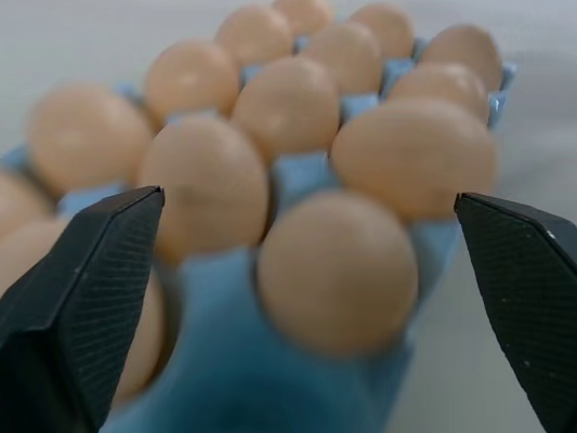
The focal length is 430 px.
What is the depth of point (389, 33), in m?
0.21
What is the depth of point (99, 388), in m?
0.07
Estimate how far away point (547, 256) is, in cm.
6.9
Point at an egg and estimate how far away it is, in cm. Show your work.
Location: (337, 267)
Edge pixels: (257, 274), (417, 274)
Size in the image = 417 - 257 = 160 px
True size ≈ 3.9 cm
Depth = focal length · true size / size in the image = 430 · 3.9 / 160 = 10.5 cm
